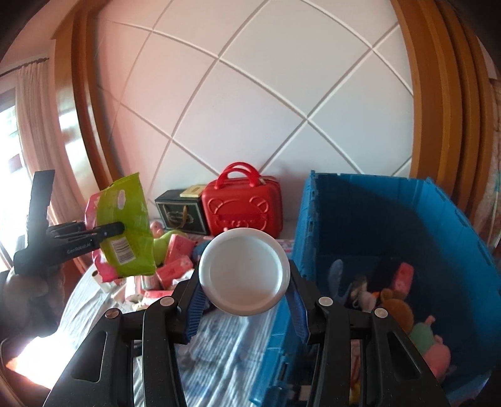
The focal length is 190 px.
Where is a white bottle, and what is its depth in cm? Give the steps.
Pixel: (243, 271)
Opposite edges: (198, 272), (290, 272)
Span in pixels = 290 - 198 = 92 px
Actual span ≈ 4.6 cm
Depth = focal length * actual span / span in pixels = 190 * 4.6 / 92 = 9.5 cm
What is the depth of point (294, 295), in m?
0.089
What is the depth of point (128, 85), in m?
0.689
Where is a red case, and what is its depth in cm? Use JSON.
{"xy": [242, 211], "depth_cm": 69.9}
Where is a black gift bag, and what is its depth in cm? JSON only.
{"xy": [180, 213], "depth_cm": 84.3}
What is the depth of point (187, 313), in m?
0.074
